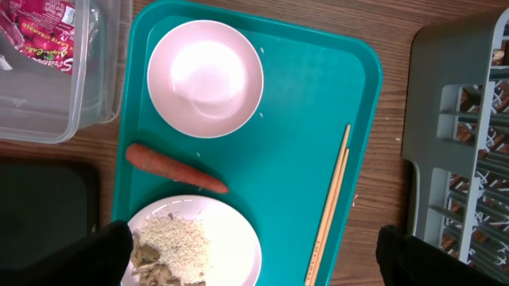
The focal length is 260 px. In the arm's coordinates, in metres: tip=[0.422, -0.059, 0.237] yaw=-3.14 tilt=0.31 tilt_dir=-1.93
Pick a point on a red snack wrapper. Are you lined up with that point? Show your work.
Red snack wrapper: at (36, 20)
Going straight down, the gripper lands at: (234, 138)
Gap right in the image ≈ -0.205 m
Gap up in the image ≈ 0.127 m
Image right, in the arm's axes = (cos(yaw), sin(yaw)) = (cos(-3.14), sin(-3.14)) = (-1.000, -0.002)
Image up, in the arm's axes = (-sin(yaw), cos(yaw)) = (0.002, -1.000)
Move = gap right × image right + gap up × image up = -0.205 × (-1.000, -0.002) + 0.127 × (0.002, -1.000) = (0.205, -0.127) m
Target = tip + move = (0.422, -0.059) + (0.205, -0.127) = (0.627, -0.186) m
Distance to move = √(0.205² + (-0.127)²) = 0.241 m
Lined up (within 0.02 m)? 0.241 ≥ 0.02, so no
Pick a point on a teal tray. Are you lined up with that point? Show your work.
Teal tray: at (273, 160)
Going straight down, the gripper lands at: (234, 138)
Gap right in the image ≈ 0.051 m
Gap up in the image ≈ -0.029 m
Image right, in the arm's axes = (cos(yaw), sin(yaw)) = (cos(-3.14), sin(-3.14)) = (-1.000, -0.002)
Image up, in the arm's axes = (-sin(yaw), cos(yaw)) = (0.002, -1.000)
Move = gap right × image right + gap up × image up = 0.051 × (-1.000, -0.002) + (-0.029) × (0.002, -1.000) = (-0.051, 0.029) m
Target = tip + move = (0.422, -0.059) + (-0.051, 0.029) = (0.371, -0.030) m
Distance to move = √((-0.051)² + 0.029²) = 0.059 m
Lined up (within 0.02 m)? 0.059 ≥ 0.02, so no
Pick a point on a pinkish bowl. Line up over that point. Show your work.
Pinkish bowl: at (205, 71)
Going straight down, the gripper lands at: (234, 138)
Gap right in the image ≈ -0.034 m
Gap up in the image ≈ 0.081 m
Image right, in the arm's axes = (cos(yaw), sin(yaw)) = (cos(-3.14), sin(-3.14)) = (-1.000, -0.002)
Image up, in the arm's axes = (-sin(yaw), cos(yaw)) = (0.002, -1.000)
Move = gap right × image right + gap up × image up = -0.034 × (-1.000, -0.002) + 0.081 × (0.002, -1.000) = (0.034, -0.081) m
Target = tip + move = (0.422, -0.059) + (0.034, -0.081) = (0.456, -0.140) m
Distance to move = √(0.034² + (-0.081)²) = 0.088 m
Lined up before moving (within 0.02 m)? 0.088 ≥ 0.02, so no
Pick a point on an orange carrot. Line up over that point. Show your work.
Orange carrot: at (154, 163)
Going straight down, the gripper lands at: (234, 138)
Gap right in the image ≈ -0.093 m
Gap up in the image ≈ -0.026 m
Image right, in the arm's axes = (cos(yaw), sin(yaw)) = (cos(-3.14), sin(-3.14)) = (-1.000, -0.002)
Image up, in the arm's axes = (-sin(yaw), cos(yaw)) = (0.002, -1.000)
Move = gap right × image right + gap up × image up = -0.093 × (-1.000, -0.002) + (-0.026) × (0.002, -1.000) = (0.093, 0.026) m
Target = tip + move = (0.422, -0.059) + (0.093, 0.026) = (0.515, -0.033) m
Distance to move = √(0.093² + 0.026²) = 0.097 m
Lined up before moving (within 0.02 m)? 0.097 ≥ 0.02, so no
